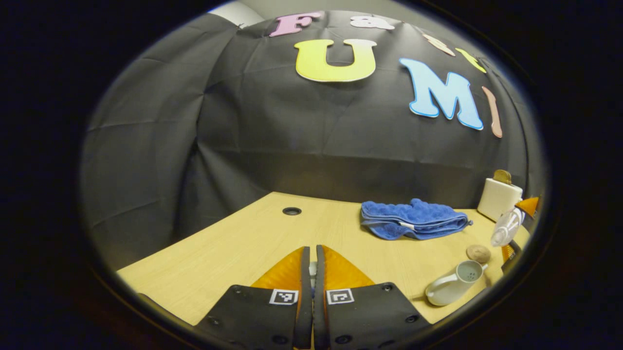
Estimate the camera's range to pixel (265, 151).
0.577 meters
Which one is more distant from the lens: pixel (233, 237) or pixel (273, 72)?
Pixel (273, 72)
Of pixel (320, 191) and pixel (241, 228), which lies nearer to the camera?
Pixel (241, 228)
